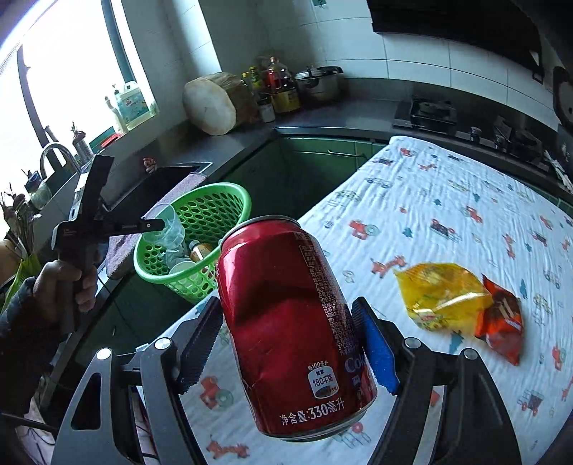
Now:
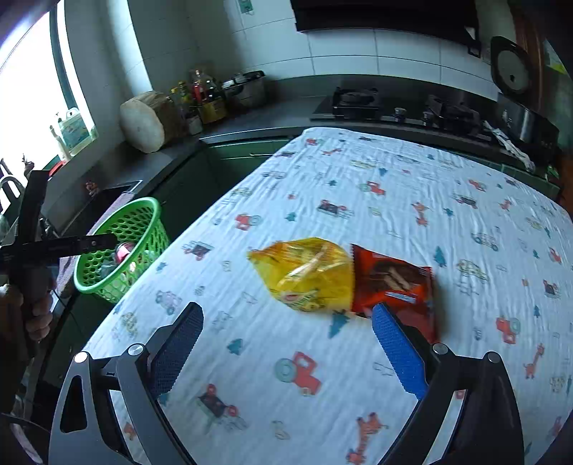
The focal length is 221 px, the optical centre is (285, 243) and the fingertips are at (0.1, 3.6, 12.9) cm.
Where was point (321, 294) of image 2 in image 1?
[449, 316]
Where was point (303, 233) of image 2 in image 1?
[421, 251]
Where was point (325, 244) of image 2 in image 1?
[463, 271]
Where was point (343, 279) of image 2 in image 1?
[476, 305]
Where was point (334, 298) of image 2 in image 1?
[455, 320]
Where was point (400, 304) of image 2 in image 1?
[512, 330]
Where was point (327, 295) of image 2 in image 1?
[453, 317]
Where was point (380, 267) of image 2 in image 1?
[497, 296]
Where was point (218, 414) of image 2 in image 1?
[343, 431]
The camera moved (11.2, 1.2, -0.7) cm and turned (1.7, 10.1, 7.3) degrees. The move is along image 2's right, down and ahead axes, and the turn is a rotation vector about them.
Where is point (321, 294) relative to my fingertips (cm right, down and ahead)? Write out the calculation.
Same point in image 1: (449, 316)
Lens distortion: too large to triangulate
Depth ≈ 20.3 cm
Right of the camera = (x - centre x) · depth / focal length = (321 - 285) · 20.3 / 221 = 3.3 cm
Down from the camera = (y - centre y) · depth / focal length = (294 - 243) · 20.3 / 221 = 4.7 cm
Offset = (right, down, depth) - fingertips = (3.3, 4.7, 20.3) - (0.1, 3.6, 12.9) = (3.2, 1.1, 7.4) cm
Would the fingertips close on that exact spot? no
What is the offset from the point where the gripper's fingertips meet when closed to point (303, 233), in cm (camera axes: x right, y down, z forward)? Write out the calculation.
Same point in image 1: (421, 251)
Lens distortion: too large to triangulate
Depth ≈ 29.0 cm
Right of the camera = (x - centre x) · depth / focal length = (303 - 285) · 29.0 / 221 = 2.4 cm
Down from the camera = (y - centre y) · depth / focal length = (233 - 243) · 29.0 / 221 = -1.3 cm
Offset = (right, down, depth) - fingertips = (2.4, -1.3, 29.0) - (0.1, 3.6, 12.9) = (2.3, -4.9, 16.1) cm
Would the fingertips close on that exact spot? no
